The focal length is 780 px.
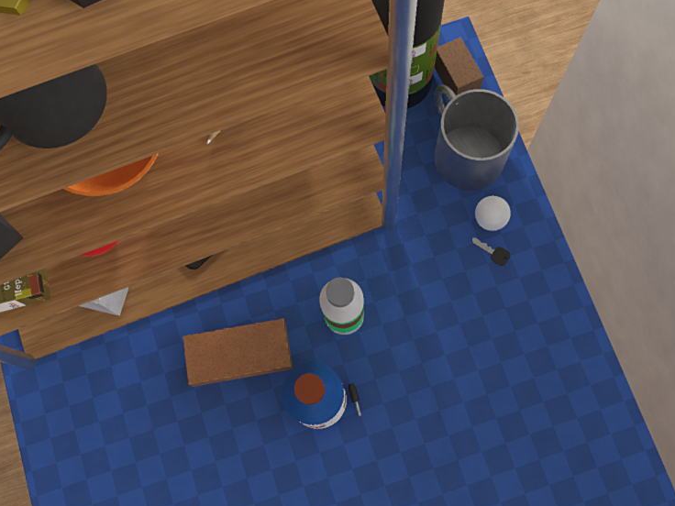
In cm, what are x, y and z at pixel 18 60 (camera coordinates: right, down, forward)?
(-18.3, -11.1, 45.0)

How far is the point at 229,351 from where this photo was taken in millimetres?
918

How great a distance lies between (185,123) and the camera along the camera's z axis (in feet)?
1.908

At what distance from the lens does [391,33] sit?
0.541m

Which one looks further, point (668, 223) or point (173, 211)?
point (668, 223)

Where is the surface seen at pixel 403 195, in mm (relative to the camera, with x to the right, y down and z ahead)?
(83, -73, 988)

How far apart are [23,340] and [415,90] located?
57.5 cm

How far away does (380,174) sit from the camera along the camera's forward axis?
0.849 metres

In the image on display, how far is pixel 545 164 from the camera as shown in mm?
1621

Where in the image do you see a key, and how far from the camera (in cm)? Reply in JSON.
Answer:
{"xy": [494, 253], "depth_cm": 95.9}

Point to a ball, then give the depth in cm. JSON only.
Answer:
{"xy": [492, 213], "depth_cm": 93.3}

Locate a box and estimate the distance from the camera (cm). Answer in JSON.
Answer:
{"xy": [458, 67], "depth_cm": 98.5}

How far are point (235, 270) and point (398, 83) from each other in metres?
0.431

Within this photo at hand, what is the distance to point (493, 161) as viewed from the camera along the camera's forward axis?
90.1cm

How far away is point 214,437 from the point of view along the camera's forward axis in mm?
918

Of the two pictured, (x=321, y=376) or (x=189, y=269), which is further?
(x=189, y=269)

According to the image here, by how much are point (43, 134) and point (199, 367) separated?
16.61 inches

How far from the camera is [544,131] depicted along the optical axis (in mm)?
1564

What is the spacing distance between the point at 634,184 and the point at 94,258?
2.796ft

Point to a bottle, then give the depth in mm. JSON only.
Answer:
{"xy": [315, 395], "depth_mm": 775}

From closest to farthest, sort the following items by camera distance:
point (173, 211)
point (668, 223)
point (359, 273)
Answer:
point (173, 211) → point (359, 273) → point (668, 223)
